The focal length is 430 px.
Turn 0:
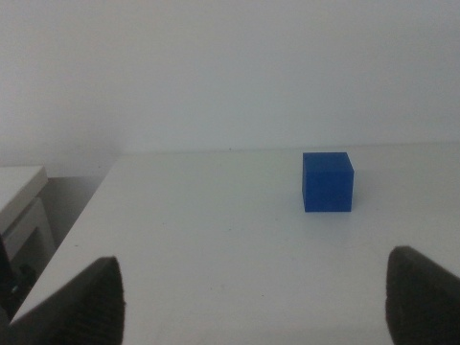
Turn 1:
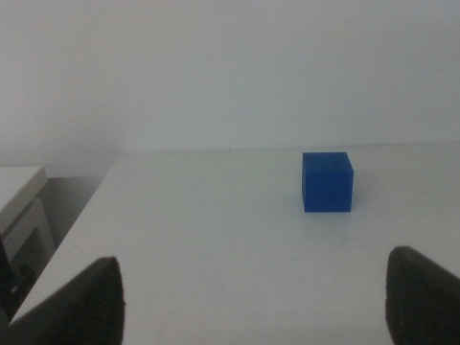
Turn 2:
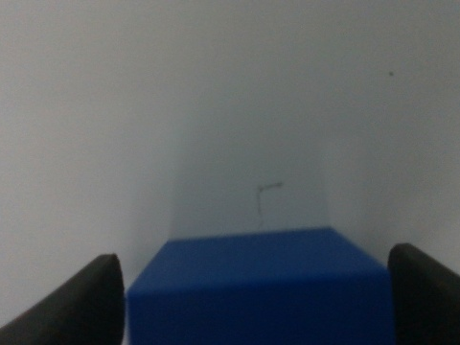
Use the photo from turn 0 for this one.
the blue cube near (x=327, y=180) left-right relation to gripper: right
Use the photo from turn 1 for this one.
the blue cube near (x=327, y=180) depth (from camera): 464 millimetres
